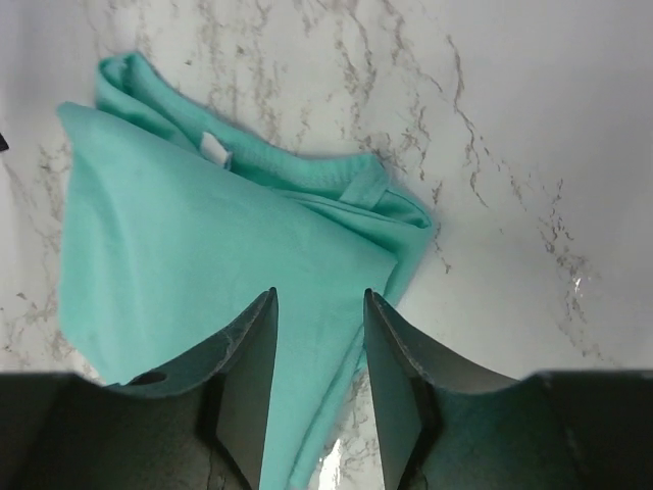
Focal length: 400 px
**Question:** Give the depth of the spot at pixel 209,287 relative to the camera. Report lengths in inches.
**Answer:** 8.8

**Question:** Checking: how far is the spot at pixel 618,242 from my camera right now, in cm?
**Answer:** 14.6

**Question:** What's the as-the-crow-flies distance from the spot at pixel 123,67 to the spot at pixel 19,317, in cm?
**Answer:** 28.4

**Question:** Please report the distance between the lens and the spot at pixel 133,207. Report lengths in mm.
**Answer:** 232

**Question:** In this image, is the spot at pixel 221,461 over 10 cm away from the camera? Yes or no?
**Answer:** No

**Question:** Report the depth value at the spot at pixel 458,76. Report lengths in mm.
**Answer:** 162

